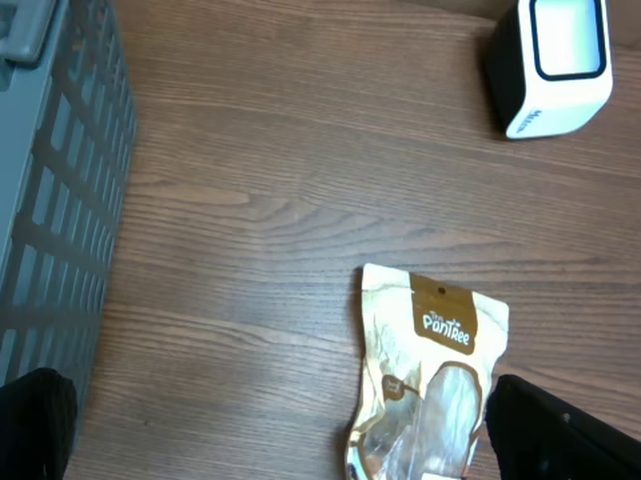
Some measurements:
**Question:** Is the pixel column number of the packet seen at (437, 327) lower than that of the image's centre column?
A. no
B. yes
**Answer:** A. no

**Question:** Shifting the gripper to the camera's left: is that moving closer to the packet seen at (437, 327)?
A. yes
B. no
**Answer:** B. no

